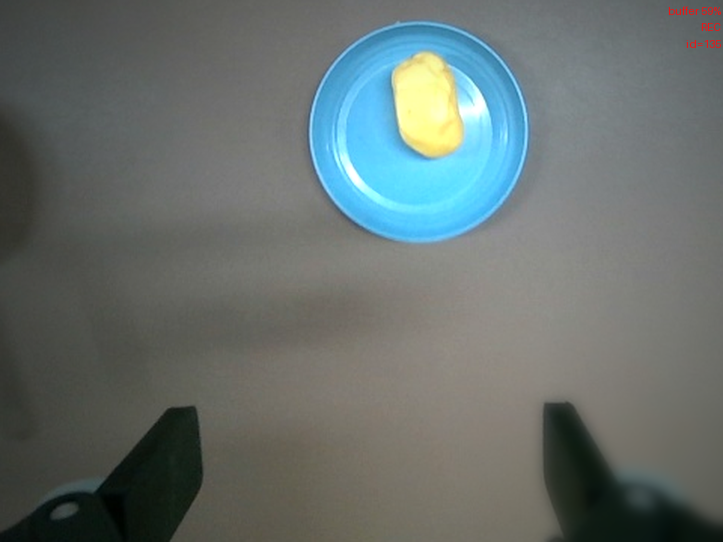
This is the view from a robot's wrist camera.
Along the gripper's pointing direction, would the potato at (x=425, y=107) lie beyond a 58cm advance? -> No
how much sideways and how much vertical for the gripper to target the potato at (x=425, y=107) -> Right: 2.7cm / up: 10.0cm
